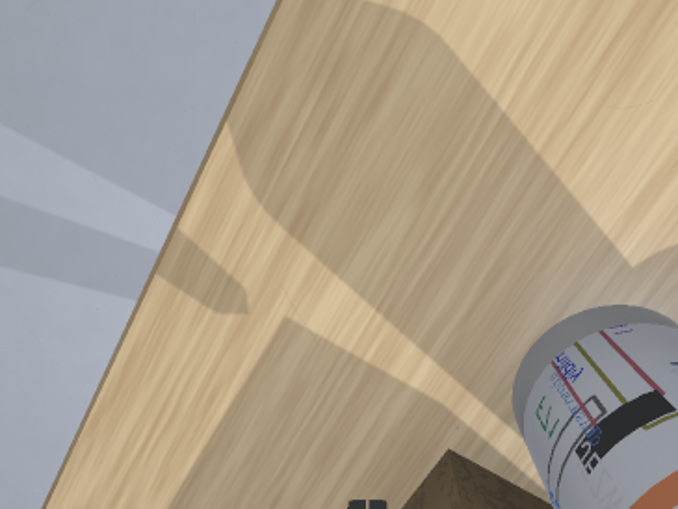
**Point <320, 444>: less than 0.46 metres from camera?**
Yes

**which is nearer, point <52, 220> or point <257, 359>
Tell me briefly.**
I'd say point <257, 359>.

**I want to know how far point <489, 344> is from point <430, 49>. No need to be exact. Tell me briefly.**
My estimate is 0.09 metres.

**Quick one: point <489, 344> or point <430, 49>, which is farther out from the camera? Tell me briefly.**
Point <489, 344> is the more distant one.

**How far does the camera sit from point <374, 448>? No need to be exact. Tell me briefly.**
Point <374, 448> sits about 0.19 metres away.

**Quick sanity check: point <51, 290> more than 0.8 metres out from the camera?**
Yes

